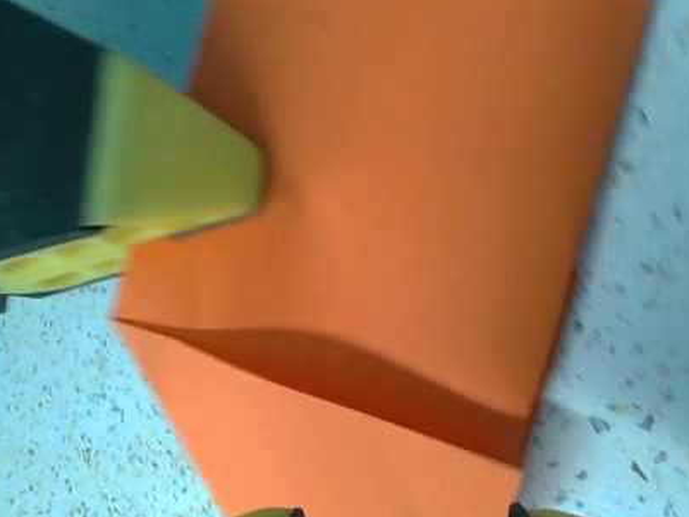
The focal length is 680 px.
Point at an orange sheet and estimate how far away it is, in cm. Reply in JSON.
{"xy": [344, 349], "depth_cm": 15.4}
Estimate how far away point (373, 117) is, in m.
0.148
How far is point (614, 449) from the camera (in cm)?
14.1
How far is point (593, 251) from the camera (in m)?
0.145
